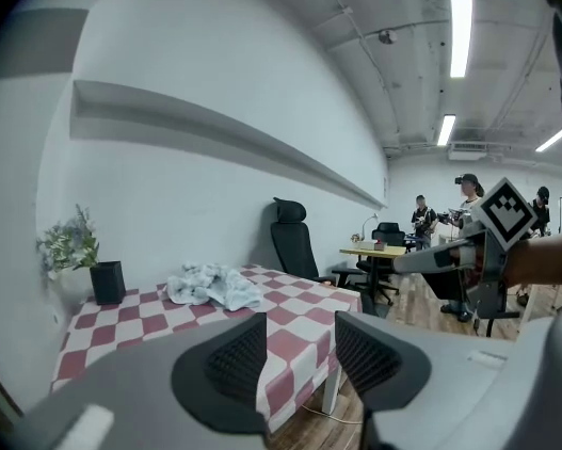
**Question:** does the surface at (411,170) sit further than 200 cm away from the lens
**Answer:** Yes.

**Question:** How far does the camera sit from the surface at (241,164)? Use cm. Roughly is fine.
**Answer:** 91 cm.

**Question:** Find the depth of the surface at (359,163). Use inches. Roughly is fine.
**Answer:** 80 in.

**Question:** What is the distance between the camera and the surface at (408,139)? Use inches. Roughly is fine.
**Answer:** 121 in.

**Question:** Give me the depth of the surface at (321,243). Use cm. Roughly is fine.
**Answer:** 158 cm.

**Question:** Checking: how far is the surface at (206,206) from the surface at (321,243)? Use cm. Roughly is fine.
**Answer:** 116 cm.

